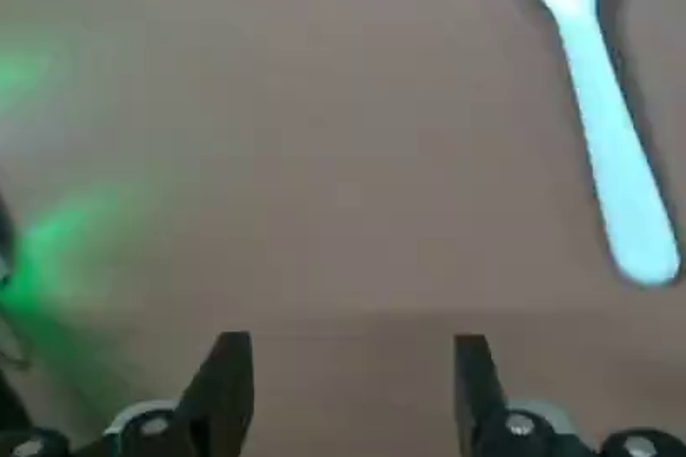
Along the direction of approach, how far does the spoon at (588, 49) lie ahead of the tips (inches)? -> 2.6 in
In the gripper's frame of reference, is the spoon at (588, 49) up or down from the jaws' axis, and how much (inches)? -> up: 2.9 in
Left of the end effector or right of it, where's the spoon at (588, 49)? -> right
